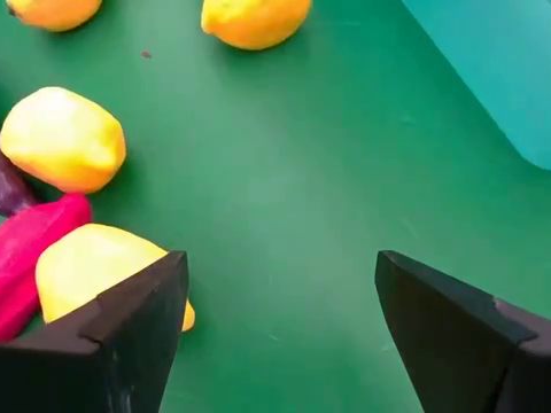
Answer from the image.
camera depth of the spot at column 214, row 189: 218 mm.
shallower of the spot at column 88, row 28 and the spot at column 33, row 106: The spot at column 33, row 106.
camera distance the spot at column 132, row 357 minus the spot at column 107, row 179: -128 mm.
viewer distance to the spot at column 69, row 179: 186 mm.
